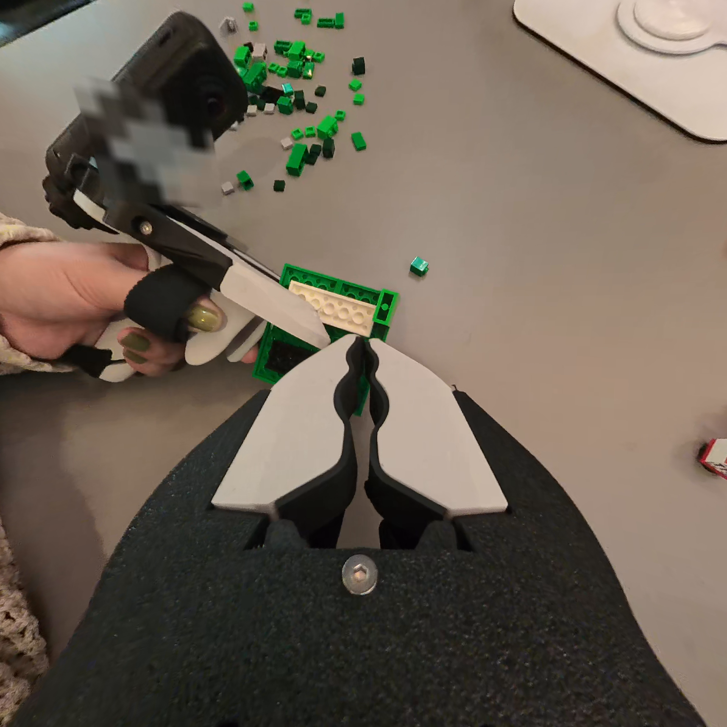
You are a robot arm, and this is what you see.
How far is the spot at (42,170) from me, looking through this camera? It's 261 mm away.
Distance of the spot at (587,347) from the lens? I'd estimate 198 mm.
please estimate depth for the spot at (489,337) It's 204 mm away.
What's the depth to the spot at (563,101)? Estimated at 252 mm.
What depth does the camera see the spot at (534,18) at? Roughly 273 mm from the viewpoint.
Please tell me the depth of the spot at (462,153) as seen from the camera. Around 244 mm.
